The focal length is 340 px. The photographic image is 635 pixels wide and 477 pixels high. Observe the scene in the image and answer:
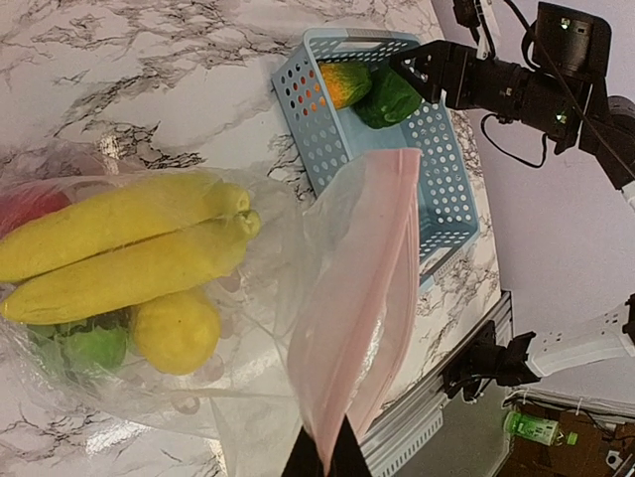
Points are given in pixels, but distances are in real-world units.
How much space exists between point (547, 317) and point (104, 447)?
841 millimetres

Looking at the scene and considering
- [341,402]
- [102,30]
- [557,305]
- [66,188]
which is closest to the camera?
[341,402]

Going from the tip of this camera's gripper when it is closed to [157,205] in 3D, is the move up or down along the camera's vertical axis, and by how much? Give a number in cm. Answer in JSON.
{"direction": "up", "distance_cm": 7.7}

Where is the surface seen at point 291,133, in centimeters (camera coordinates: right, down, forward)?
(-3.6, -12.3, 35.7)

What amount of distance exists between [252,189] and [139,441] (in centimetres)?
27.2

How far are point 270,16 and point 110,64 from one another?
7.96 inches

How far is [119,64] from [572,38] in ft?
1.31

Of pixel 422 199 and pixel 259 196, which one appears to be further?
pixel 422 199

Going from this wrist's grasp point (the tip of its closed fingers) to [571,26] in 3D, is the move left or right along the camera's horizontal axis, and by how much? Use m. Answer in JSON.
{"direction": "right", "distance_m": 0.198}

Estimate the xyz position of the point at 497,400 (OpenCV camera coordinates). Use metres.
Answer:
(0.424, 0.379, 0.682)

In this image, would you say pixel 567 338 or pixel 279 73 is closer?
pixel 279 73

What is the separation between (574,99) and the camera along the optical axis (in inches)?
8.33

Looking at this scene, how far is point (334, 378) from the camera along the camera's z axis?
8.3cm

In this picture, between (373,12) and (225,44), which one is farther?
(373,12)

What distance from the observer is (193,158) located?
0.29 m

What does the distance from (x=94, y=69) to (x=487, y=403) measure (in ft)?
2.93

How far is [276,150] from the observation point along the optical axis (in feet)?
1.14

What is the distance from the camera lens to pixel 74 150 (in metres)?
0.23

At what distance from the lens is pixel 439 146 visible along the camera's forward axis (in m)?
0.44

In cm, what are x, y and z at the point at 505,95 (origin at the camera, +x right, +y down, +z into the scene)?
(17.0, -13.9, 26.1)

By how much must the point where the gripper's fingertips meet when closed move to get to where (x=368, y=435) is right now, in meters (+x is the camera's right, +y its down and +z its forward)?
(0.062, 0.216, 0.326)

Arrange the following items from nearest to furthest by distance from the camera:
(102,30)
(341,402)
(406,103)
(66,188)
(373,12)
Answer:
(341,402), (66,188), (102,30), (406,103), (373,12)

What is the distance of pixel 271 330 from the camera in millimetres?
333

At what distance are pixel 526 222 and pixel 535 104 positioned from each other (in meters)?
0.46

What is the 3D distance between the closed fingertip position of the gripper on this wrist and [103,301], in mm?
147

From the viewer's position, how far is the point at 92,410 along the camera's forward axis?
0.22 m

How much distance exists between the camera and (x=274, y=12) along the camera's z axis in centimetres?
34.5
